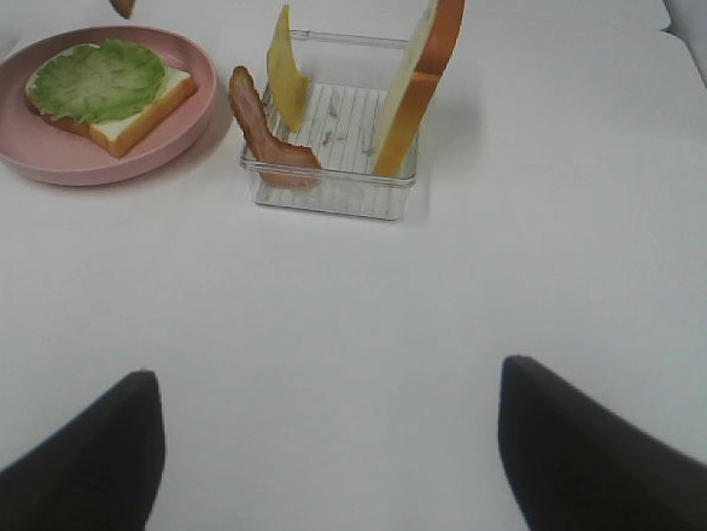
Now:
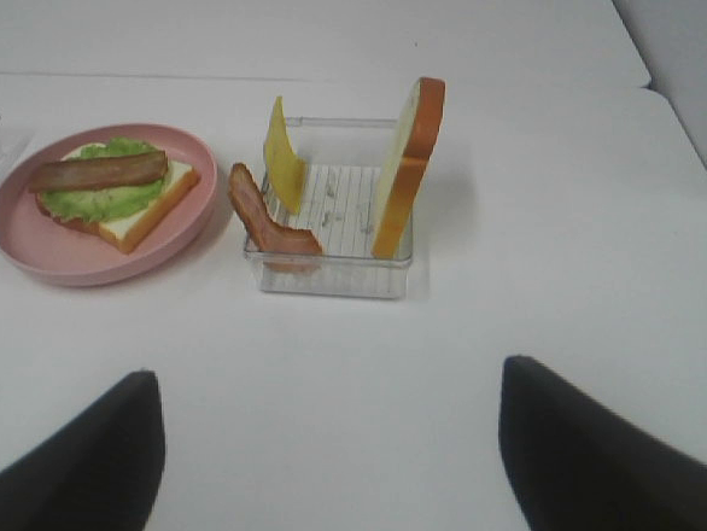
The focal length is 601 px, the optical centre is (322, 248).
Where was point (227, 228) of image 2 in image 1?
[224, 140]
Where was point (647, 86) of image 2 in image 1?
[666, 29]
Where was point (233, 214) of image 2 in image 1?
[232, 122]
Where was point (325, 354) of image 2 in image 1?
[318, 270]
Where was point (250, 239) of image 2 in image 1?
[248, 149]
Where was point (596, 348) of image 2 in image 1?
[592, 281]
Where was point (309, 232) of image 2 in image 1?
[309, 149]
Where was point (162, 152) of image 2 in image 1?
[158, 58]
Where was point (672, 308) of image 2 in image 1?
[672, 248]
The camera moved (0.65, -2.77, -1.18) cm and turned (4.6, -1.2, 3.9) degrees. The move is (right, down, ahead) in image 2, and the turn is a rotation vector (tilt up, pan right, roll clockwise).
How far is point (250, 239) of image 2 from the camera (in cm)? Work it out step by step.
Same point in image 1: (248, 149)
Lens distortion: small
With the camera's turn undone = (248, 149) rotated by (-4.6, 1.2, -3.9) degrees = (257, 203)
Parallax in y = 203 - 239 = -36 px
Pixels from centre = 203 - 248 = -45 px
Depth = (focal length × move down - pixels from centre × move ahead) / parallax = (601 × (-2.77) - (-45) × (-1.18)) / (-36) = (-1664.77 - 53.1) / (-36) = -1717.87 / (-36) = 47.7 cm
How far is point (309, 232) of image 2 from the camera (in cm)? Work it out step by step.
Same point in image 1: (309, 149)
Lens distortion: small
With the camera's turn undone = (309, 149) rotated by (-4.6, 1.2, -3.9) degrees = (317, 199)
Parallax in y = 199 - 232 = -33 px
Pixels from centre = 199 - 248 = -49 px
Depth = (focal length × move down - pixels from centre × move ahead) / parallax = (601 × (-2.77) - (-49) × (-1.18)) / (-33) = (-1664.77 - 57.82) / (-33) = -1722.59 / (-33) = 52.2 cm
